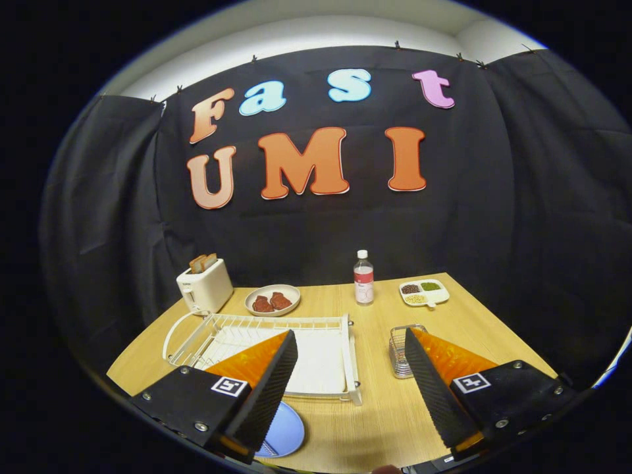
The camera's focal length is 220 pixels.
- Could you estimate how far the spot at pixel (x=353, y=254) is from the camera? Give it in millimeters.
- Estimated at 834 mm.
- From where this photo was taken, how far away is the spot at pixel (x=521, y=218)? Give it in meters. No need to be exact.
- 0.61 m or so.
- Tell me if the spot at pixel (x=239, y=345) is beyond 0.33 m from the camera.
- yes
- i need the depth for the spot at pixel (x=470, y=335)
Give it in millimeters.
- About 358 mm.
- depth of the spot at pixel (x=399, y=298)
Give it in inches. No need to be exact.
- It's roughly 25 in from the lens.
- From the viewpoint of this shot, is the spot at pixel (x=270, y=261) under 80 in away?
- yes
